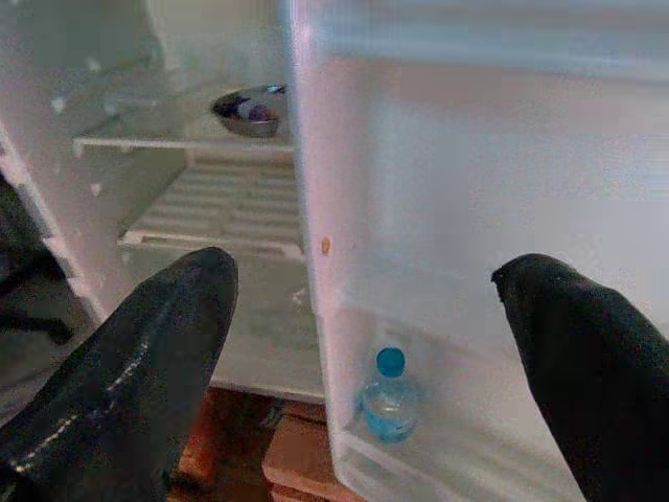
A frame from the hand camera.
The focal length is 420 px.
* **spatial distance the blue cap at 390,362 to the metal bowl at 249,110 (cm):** 36.4
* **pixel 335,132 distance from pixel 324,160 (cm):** 2.0
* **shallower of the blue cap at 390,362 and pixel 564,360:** pixel 564,360
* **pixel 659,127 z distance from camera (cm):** 21.4
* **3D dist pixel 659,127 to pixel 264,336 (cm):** 68.3
